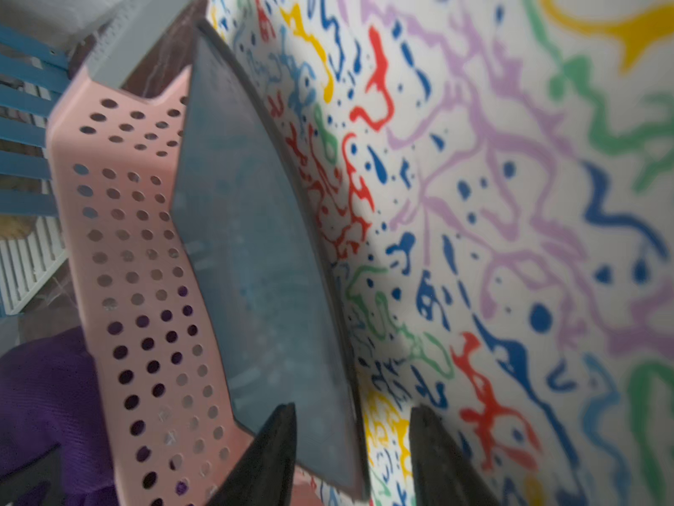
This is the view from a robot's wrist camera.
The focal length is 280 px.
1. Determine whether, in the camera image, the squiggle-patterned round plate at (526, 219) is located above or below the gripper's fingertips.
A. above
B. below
A
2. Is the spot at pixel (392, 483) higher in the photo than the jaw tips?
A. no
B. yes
A
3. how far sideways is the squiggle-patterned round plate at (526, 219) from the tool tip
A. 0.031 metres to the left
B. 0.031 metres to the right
B
